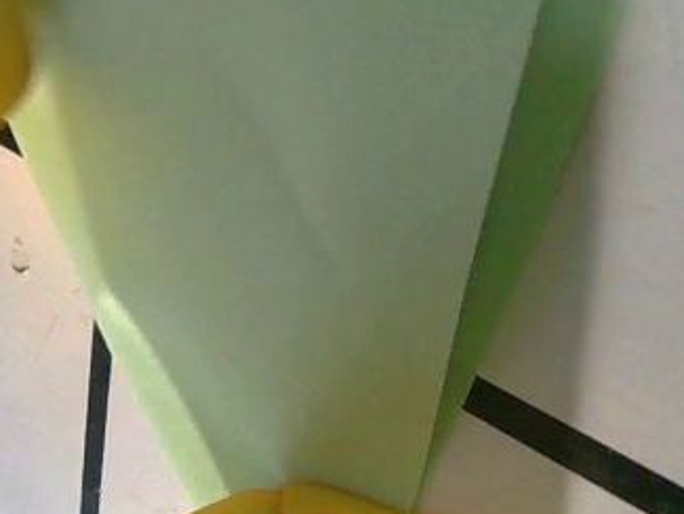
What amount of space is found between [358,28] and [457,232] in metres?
0.019

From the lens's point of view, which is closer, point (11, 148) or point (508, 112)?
point (508, 112)

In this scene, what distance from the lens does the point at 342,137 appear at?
7.5 centimetres

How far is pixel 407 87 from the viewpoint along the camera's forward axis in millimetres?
70

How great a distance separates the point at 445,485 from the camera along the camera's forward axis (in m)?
0.082

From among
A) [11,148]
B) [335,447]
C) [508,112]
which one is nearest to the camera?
[508,112]

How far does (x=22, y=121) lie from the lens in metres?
0.098

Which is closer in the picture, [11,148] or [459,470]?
[459,470]

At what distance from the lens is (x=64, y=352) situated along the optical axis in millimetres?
114

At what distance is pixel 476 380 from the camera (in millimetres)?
76

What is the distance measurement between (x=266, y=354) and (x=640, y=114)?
45 millimetres

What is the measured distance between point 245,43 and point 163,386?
0.145 ft

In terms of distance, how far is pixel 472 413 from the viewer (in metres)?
0.078

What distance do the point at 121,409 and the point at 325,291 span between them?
0.043 meters

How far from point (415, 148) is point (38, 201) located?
59 mm

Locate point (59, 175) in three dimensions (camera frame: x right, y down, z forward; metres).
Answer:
(-0.035, -0.010, 0.099)

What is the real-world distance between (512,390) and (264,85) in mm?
36

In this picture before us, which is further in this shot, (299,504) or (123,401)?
(123,401)

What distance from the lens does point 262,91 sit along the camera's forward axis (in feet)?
0.256

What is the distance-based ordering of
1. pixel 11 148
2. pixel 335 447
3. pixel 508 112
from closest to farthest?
1. pixel 508 112
2. pixel 335 447
3. pixel 11 148

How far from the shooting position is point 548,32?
0.063 m

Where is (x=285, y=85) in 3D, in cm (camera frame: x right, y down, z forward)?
(-0.5, -1.6, 7.6)

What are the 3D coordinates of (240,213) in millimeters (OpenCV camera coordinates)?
(-10, -4, 84)
